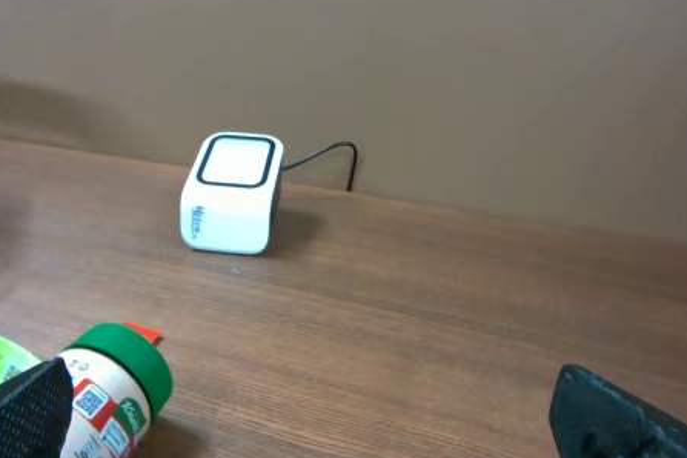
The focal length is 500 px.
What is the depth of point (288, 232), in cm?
54.3
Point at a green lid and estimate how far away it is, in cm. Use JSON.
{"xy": [109, 338], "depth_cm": 26.3}
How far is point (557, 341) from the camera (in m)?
0.398
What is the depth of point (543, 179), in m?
0.578
